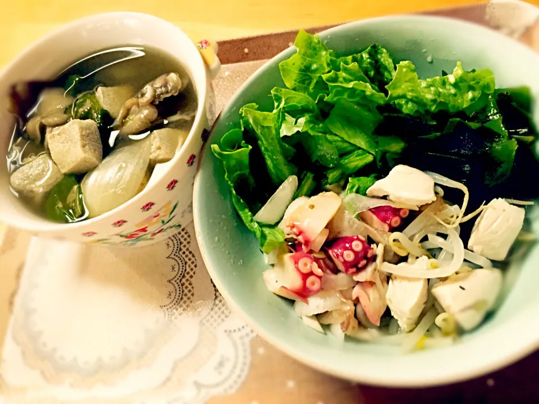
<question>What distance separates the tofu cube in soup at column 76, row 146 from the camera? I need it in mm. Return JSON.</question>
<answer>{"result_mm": 309}</answer>
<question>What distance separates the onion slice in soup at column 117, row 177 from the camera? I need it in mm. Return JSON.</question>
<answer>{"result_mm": 302}</answer>
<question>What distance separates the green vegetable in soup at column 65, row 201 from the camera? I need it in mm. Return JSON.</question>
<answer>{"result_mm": 311}</answer>
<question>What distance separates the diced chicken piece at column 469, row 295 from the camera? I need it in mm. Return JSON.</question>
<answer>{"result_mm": 263}</answer>
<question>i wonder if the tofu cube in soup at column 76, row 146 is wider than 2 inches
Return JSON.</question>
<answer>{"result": false}</answer>
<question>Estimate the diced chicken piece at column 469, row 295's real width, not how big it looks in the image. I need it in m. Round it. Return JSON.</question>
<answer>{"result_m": 0.02}</answer>
